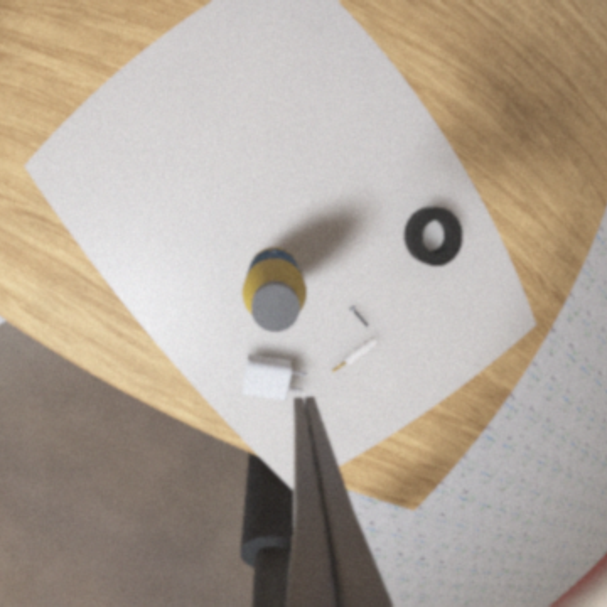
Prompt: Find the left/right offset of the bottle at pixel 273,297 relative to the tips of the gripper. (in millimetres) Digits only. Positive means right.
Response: -9

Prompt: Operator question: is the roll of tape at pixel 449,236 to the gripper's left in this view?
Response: No.

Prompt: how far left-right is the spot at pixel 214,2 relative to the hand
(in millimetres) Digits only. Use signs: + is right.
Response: -66

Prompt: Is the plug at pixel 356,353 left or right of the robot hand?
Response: right

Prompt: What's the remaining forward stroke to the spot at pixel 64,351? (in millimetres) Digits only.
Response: 236

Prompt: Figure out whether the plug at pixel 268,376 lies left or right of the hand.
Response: left

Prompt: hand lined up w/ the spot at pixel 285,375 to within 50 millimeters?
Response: No.

